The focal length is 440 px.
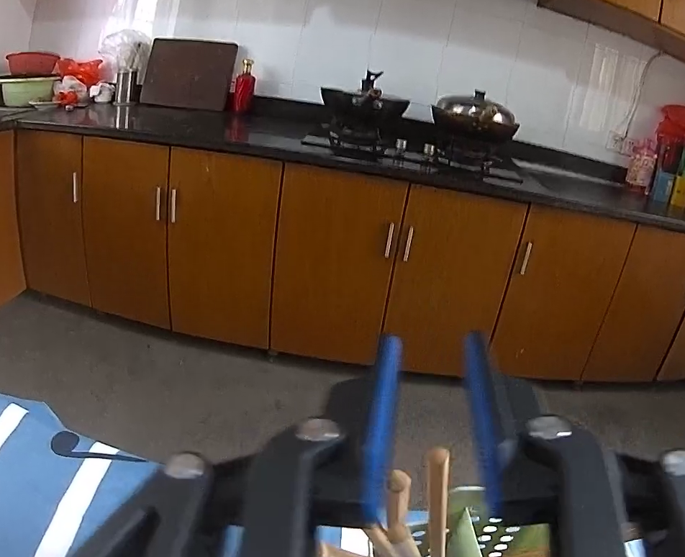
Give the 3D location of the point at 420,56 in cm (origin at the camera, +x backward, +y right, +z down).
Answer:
(-159.5, 28.6, -88.8)

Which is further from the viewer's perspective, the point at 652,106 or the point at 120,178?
the point at 652,106

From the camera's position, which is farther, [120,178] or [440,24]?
[440,24]

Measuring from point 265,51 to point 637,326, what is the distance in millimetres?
1844

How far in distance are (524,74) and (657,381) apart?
1500mm

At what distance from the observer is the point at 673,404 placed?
4.718 ft

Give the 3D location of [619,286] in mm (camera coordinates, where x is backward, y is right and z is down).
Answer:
(-1324, 952, 46)

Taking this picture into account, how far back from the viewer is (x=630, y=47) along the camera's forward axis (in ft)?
4.737

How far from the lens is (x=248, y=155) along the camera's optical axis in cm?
125.9

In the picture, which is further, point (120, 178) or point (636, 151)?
point (636, 151)

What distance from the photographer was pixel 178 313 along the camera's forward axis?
4.986ft

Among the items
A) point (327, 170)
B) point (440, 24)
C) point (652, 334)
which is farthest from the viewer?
point (440, 24)

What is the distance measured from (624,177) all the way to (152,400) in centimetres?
210.2

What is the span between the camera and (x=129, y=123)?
136.8 centimetres

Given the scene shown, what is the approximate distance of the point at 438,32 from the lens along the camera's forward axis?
1.546 m

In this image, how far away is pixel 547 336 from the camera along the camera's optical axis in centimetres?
143.0

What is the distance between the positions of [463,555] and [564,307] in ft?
4.353

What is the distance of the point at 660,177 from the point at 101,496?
6.809 ft

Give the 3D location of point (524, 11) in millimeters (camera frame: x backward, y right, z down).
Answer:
(-1461, 708, -1100)

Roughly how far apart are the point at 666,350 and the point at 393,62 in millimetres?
1633

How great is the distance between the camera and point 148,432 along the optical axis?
3.843ft

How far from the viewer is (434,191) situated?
1.253m

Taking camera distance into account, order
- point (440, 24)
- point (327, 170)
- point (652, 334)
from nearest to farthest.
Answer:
1. point (327, 170)
2. point (652, 334)
3. point (440, 24)
